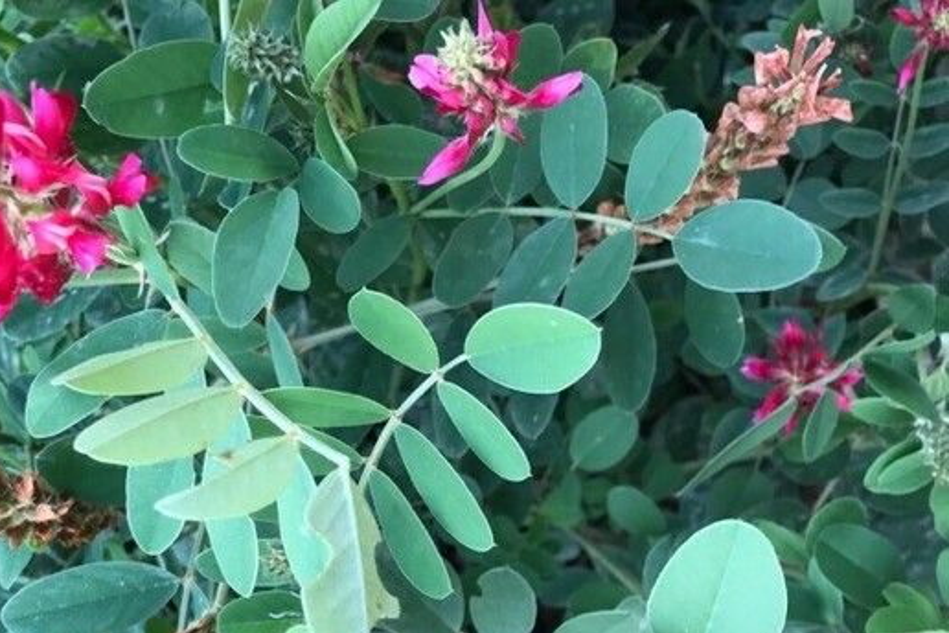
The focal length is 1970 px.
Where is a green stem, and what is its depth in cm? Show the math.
Pixel: (560, 216)
Edges: (412, 208), (672, 234)
Apparent span = sqrt((672 - 412)^2 + (234 - 208)^2) = 261 px
True span ≈ 5.7 cm
Depth = focal length * true span / apparent span = 1970 * 5.7 / 261 = 43.0 cm
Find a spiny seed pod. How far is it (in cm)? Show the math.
Pixel: (265, 56)
Edges: (228, 43), (304, 70)
Apparent span = sqrt((304 - 228)^2 + (70 - 43)^2) = 81 px
True span ≈ 1.6 cm
Depth = focal length * true span / apparent span = 1970 * 1.6 / 81 = 38.9 cm
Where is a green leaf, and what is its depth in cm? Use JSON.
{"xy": [346, 584], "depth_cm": 32.9}
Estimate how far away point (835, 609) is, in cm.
45.0
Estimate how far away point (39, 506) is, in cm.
41.3
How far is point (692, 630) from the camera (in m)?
0.374
